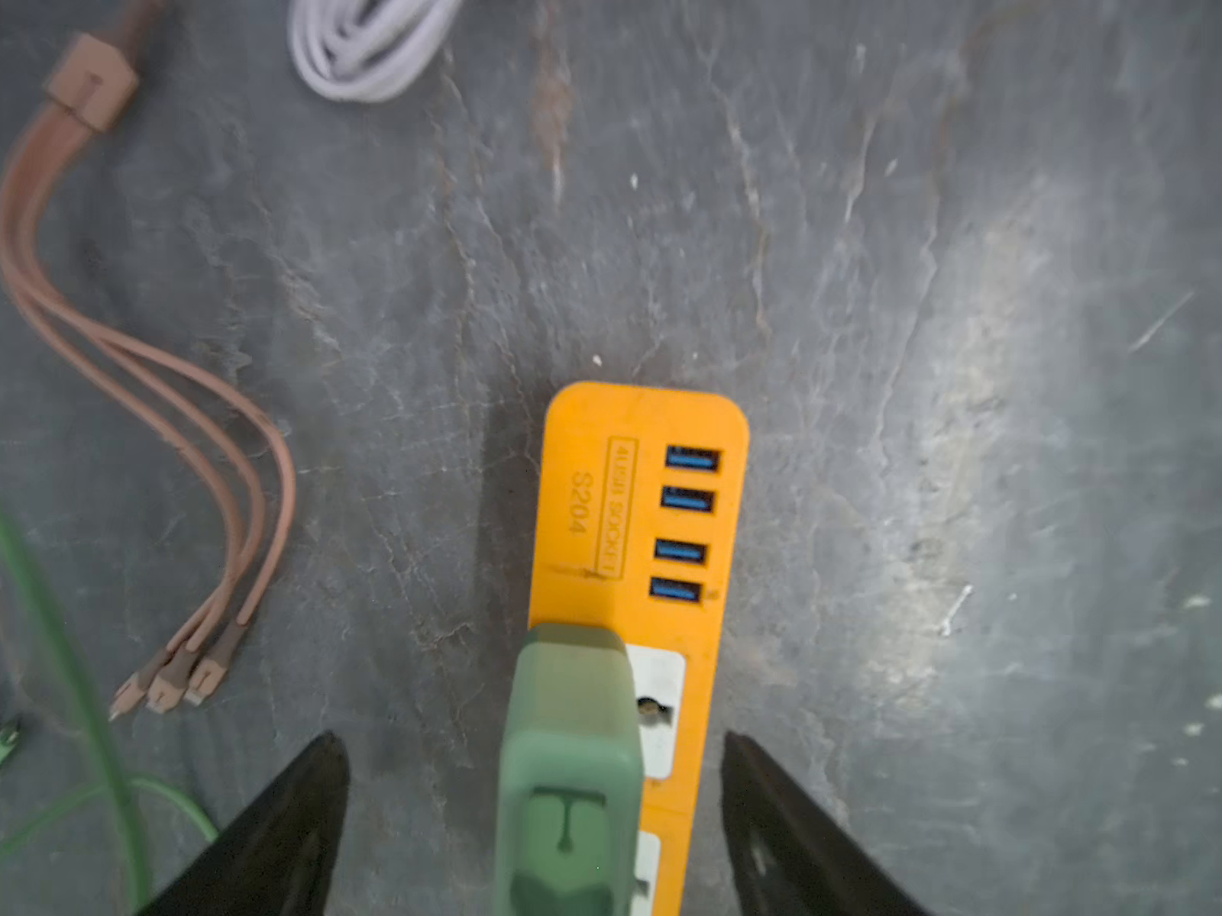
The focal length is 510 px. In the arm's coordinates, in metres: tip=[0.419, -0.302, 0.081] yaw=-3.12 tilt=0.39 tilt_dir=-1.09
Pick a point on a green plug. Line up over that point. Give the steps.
Green plug: pixel (570, 762)
Spot straight below the gripper: (531, 761)
Gap right in the picture ≈ 0.008 m
Gap up in the picture ≈ 0.002 m
Picture right, in the arm's axes = (cos(yaw), sin(yaw)) = (cos(-3.12), sin(-3.12)) = (-1.000, -0.022)
Picture up, in the arm's axes = (-sin(yaw), cos(yaw)) = (0.022, -1.000)
Move = gap right * picture right + gap up * picture up = 0.008 * (-1.000, -0.022) + 0.002 * (0.022, -1.000) = (-0.008, -0.002) m
Goal = tip + move = (0.419, -0.302) + (-0.008, -0.002) = (0.411, -0.304) m
Length of the move = sqrt((-0.008)^2 + (-0.002)^2) = 0.008 m
Lined up already (within 0.02 m)? 0.008 < 0.02, so yes
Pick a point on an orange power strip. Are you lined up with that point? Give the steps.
Orange power strip: pixel (633, 491)
Spot straight below the gripper: (531, 761)
Gap right in the picture ≈ 0.019 m
Gap up in the picture ≈ 0.041 m
Picture right, in the arm's axes = (cos(yaw), sin(yaw)) = (cos(-3.12), sin(-3.12)) = (-1.000, -0.022)
Picture up, in the arm's axes = (-sin(yaw), cos(yaw)) = (0.022, -1.000)
Move = gap right * picture right + gap up * picture up = 0.019 * (-1.000, -0.022) + 0.041 * (0.022, -1.000) = (-0.018, -0.041) m
Goal = tip + move = (0.419, -0.302) + (-0.018, -0.041) = (0.401, -0.343) m
Length of the move = sqrt((-0.018)^2 + (-0.041)^2) = 0.045 m
Lined up (within 0.02 m)? 0.045 >= 0.02, so no
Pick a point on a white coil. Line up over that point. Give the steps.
White coil: pixel (363, 48)
Spot straight below the gripper: (531, 761)
Gap right in the picture ≈ -0.057 m
Gap up in the picture ≈ 0.153 m
Picture right, in the arm's axes = (cos(yaw), sin(yaw)) = (cos(-3.12), sin(-3.12)) = (-1.000, -0.022)
Picture up, in the arm's axes = (-sin(yaw), cos(yaw)) = (0.022, -1.000)
Move = gap right * picture right + gap up * picture up = -0.057 * (-1.000, -0.022) + 0.153 * (0.022, -1.000) = (0.060, -0.152) m
Goal = tip + move = (0.419, -0.302) + (0.060, -0.152) = (0.479, -0.454) m
Length of the move = sqrt(0.060^2 + (-0.152)^2) = 0.163 m
Lined up already (within 0.02 m)? 0.163 >= 0.02, so no
